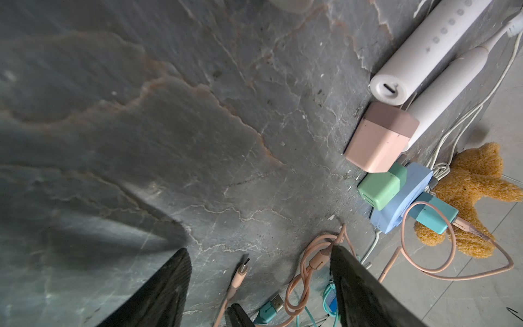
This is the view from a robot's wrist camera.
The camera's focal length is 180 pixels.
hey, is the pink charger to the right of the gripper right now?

yes

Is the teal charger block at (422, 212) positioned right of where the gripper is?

yes

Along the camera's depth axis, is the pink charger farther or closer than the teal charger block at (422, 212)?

closer

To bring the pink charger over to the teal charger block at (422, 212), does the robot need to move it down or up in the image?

down

